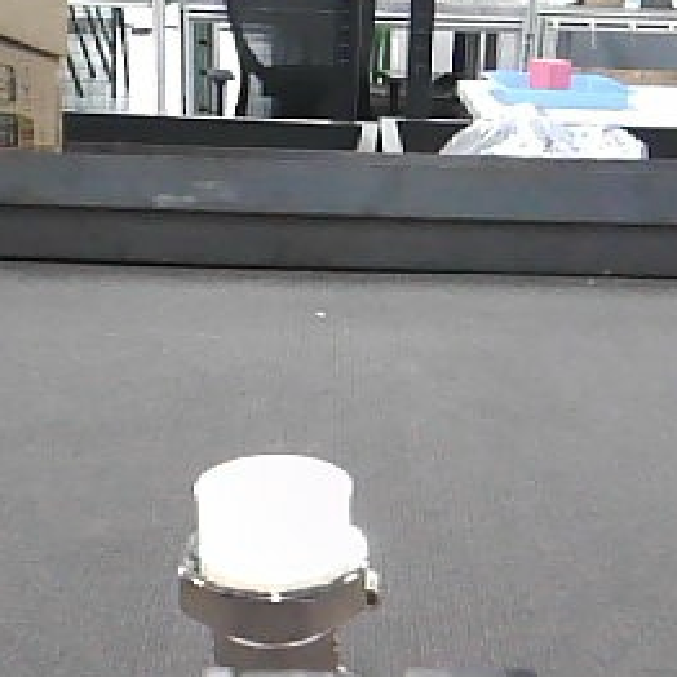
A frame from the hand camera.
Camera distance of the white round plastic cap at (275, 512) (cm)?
The white round plastic cap at (275, 512) lies at roughly 31.0 centimetres from the camera.

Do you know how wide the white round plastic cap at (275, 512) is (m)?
A gripper closing on the white round plastic cap at (275, 512) needs an opening of about 0.039 metres.

